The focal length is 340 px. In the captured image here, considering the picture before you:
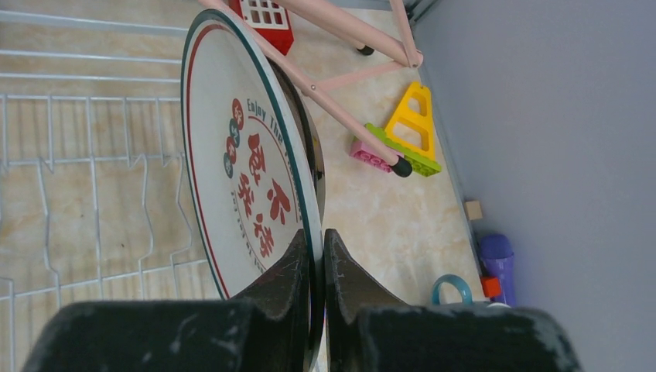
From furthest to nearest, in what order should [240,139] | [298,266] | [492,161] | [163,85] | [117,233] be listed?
[492,161] → [163,85] → [117,233] → [240,139] → [298,266]

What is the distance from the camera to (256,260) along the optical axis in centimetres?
22.1

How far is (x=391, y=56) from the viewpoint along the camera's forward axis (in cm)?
36.7

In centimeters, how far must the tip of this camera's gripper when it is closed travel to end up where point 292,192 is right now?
2.3

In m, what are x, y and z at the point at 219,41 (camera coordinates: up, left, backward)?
(0.078, 0.058, -0.177)

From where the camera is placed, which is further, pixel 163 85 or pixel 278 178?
pixel 163 85

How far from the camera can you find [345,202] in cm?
43.3

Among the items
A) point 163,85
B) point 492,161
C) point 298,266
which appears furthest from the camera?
point 492,161

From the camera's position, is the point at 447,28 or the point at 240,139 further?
the point at 447,28

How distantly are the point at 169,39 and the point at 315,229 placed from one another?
369mm

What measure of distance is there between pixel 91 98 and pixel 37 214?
12.2cm

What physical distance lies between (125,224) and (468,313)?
14.34 inches

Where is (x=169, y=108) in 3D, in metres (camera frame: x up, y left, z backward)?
(0.087, 0.175, -0.367)

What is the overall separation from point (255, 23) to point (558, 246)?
1.594ft

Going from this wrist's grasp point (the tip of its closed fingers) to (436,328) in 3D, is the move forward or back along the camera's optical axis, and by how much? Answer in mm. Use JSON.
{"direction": "back", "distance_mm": 117}

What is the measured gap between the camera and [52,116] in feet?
1.051

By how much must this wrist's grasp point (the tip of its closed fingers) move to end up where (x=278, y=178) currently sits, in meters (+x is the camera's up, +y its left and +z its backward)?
(0.025, 0.020, -0.017)

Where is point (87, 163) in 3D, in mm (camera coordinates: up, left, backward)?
(25, 236, -325)

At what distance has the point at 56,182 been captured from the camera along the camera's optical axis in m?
0.311

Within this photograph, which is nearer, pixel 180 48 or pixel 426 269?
pixel 180 48

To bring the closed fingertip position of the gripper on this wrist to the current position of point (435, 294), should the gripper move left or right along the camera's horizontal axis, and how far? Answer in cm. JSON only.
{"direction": "right", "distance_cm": 13.7}

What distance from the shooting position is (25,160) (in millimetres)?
305

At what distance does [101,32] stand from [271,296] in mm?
409

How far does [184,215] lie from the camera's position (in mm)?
350

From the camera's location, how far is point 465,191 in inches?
22.37

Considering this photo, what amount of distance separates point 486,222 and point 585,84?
0.797 ft

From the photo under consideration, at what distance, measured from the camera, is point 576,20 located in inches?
14.81
